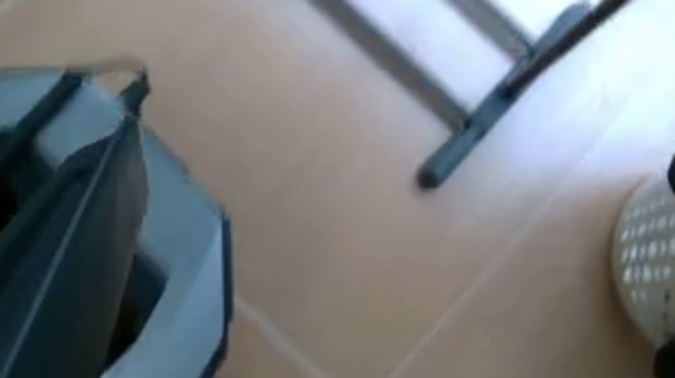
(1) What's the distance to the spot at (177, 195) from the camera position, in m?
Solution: Approx. 0.845 metres
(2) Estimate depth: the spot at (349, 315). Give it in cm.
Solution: Approx. 111.2 centimetres
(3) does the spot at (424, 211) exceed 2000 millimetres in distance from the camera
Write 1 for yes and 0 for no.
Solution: 0
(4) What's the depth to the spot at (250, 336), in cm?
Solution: Approx. 109.9 centimetres
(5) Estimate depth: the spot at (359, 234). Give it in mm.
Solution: Approx. 1134 millimetres
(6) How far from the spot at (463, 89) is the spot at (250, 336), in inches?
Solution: Approx. 20.3 inches
